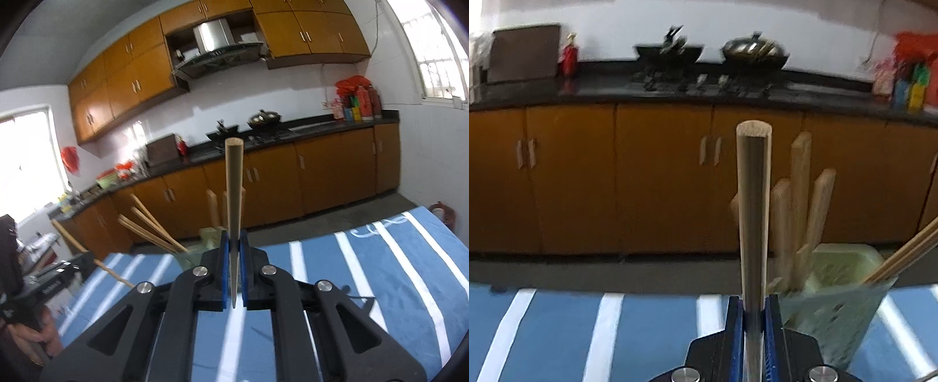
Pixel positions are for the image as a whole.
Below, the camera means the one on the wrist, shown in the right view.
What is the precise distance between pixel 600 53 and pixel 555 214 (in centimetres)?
85.7

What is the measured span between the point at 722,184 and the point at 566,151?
65.9 centimetres

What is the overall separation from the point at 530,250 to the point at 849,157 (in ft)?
4.97

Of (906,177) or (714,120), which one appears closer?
(714,120)

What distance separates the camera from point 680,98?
132.0cm

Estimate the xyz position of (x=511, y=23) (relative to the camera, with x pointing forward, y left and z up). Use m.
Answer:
(1.587, 1.076, 0.917)

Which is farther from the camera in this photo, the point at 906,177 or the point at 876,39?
the point at 876,39

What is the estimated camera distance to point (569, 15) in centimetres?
162.3

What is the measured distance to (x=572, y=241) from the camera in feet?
4.94

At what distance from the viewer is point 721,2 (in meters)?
1.69

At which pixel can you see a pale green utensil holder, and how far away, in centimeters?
(833, 298), 28.1 centimeters

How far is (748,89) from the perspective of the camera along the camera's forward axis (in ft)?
4.73

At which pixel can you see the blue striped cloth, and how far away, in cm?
(525, 361), 33.8 cm

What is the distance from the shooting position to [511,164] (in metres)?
1.33

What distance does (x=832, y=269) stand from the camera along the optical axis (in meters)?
0.34

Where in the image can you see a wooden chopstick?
(753,212)

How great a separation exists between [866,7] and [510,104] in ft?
6.29

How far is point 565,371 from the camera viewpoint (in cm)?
33.5

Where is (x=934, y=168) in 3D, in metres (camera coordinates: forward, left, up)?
(1.564, -1.183, 0.136)

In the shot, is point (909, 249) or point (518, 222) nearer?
point (909, 249)
